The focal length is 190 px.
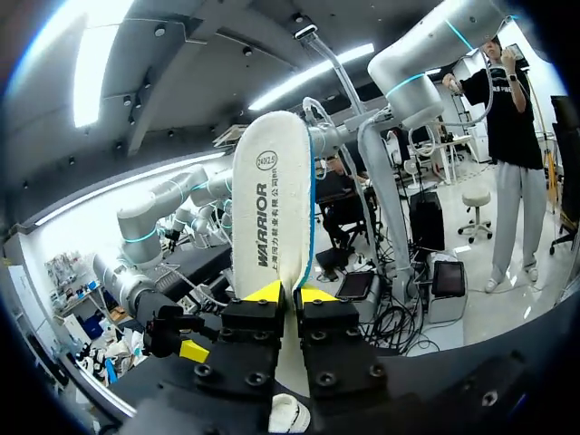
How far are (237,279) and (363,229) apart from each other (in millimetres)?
2297

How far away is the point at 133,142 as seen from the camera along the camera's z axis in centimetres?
273.6

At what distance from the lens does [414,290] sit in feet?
3.02

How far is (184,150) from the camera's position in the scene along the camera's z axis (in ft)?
14.14

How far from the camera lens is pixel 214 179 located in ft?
1.92

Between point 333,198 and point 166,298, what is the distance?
152.2 cm

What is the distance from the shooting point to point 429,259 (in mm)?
975

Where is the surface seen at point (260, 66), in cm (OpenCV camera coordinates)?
(-66.1, -309.8, 313.9)

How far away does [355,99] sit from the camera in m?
0.74

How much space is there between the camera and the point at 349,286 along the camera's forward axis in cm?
107.1

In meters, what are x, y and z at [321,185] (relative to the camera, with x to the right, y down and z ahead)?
(0.260, -0.247, 1.671)

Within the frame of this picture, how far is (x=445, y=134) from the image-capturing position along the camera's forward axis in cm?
296.7

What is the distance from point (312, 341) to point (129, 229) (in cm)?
43.4

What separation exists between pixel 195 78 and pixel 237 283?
4.10 meters

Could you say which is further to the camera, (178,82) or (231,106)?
(231,106)

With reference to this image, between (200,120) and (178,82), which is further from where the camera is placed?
(200,120)

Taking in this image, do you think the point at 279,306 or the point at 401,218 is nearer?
the point at 279,306

